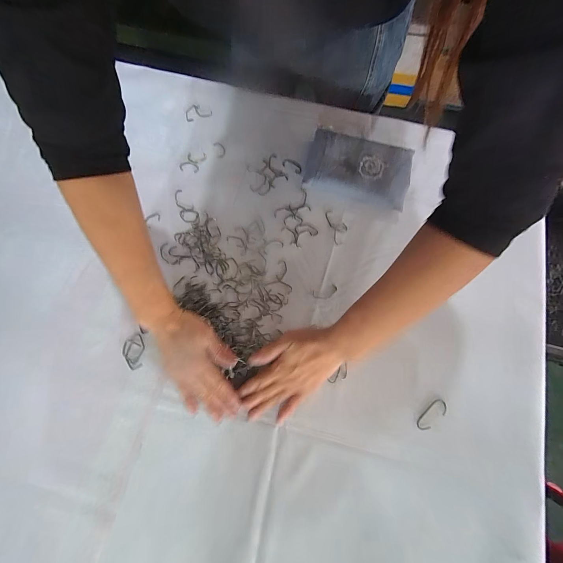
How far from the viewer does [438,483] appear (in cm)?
33.4

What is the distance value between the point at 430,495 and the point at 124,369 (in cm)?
43.1

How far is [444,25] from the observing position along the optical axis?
0.932 feet

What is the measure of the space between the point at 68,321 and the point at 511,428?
631 millimetres

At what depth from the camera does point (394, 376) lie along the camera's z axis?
0.373 meters

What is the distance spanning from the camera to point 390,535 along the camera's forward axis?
12.74 inches

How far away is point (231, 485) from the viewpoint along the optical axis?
0.341 meters

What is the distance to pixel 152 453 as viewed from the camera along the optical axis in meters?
0.349

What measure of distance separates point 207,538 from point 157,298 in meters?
0.300

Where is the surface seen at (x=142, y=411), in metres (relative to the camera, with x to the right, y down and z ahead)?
(-0.188, 0.177, 0.361)

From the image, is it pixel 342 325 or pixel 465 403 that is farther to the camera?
pixel 465 403

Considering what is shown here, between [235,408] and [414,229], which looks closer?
[235,408]

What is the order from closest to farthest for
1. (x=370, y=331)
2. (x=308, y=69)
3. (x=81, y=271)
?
1. (x=370, y=331)
2. (x=81, y=271)
3. (x=308, y=69)

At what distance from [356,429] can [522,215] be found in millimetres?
303

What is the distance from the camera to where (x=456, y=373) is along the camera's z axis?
1.219 ft

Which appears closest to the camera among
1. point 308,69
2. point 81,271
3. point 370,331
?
point 370,331

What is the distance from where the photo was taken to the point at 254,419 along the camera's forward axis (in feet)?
1.168

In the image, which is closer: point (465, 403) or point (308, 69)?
point (465, 403)

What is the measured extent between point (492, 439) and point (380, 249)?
291 mm

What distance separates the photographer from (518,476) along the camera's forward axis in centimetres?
33.7

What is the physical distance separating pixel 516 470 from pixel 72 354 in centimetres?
61.2

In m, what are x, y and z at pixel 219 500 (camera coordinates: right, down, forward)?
(-0.079, 0.277, 0.337)

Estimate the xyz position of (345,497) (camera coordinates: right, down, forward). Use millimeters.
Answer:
(81, 273, 337)
